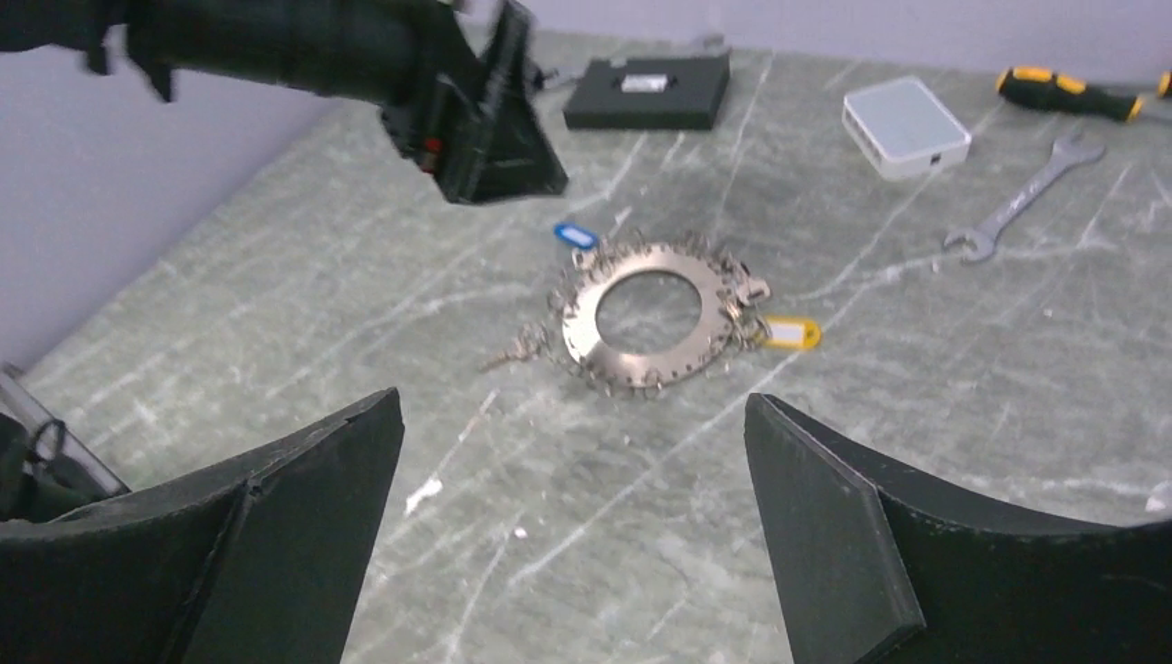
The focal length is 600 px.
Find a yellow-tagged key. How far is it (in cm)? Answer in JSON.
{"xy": [791, 332], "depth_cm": 44.0}
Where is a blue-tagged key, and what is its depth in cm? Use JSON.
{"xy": [571, 234], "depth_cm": 55.1}
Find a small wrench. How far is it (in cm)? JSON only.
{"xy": [1075, 148], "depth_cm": 48.0}
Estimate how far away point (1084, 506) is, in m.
0.333
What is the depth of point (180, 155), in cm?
70.2
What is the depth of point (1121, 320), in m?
0.392
